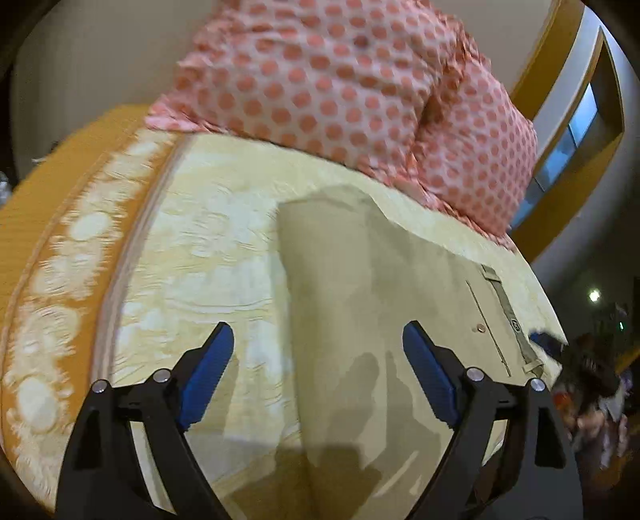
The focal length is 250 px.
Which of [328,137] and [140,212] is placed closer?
[140,212]

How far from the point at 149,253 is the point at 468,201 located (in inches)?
22.94

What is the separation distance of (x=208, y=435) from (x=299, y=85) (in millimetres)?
400

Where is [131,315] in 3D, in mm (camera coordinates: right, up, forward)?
(-117, -33, 118)

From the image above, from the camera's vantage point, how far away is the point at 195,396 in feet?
0.22

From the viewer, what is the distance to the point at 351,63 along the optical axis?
0.28 m

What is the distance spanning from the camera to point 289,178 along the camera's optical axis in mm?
291

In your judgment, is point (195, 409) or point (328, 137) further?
point (328, 137)

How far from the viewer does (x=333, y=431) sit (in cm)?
11.0

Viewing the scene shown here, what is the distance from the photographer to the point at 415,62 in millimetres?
305

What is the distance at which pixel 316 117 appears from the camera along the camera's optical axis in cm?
32.5

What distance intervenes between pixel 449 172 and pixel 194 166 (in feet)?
1.56

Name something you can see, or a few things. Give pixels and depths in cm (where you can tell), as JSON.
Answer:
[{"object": "buttoned back pocket", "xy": [480, 329]}, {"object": "cream bedspread", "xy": [208, 240], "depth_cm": 18.2}]

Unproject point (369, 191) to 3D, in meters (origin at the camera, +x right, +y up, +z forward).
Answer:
(0.078, 0.109, 0.364)

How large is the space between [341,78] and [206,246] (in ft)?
1.04

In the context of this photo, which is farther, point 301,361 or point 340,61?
point 340,61

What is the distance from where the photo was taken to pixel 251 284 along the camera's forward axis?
0.17 metres

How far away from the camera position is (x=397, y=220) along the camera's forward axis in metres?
0.34
